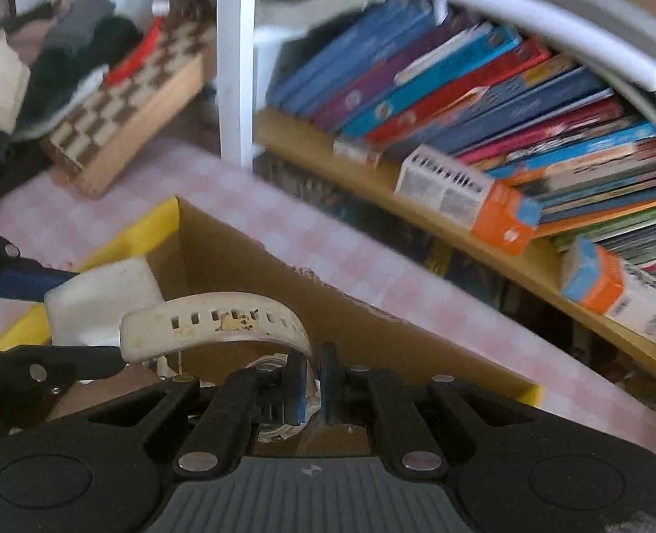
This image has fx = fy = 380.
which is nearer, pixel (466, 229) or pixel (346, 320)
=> pixel (346, 320)
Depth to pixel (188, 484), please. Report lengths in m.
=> around 0.05 m
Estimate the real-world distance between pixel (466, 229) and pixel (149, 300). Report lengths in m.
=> around 0.30 m
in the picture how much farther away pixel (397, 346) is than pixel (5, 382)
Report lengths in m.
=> around 0.11 m
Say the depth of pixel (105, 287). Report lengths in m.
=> around 0.14 m
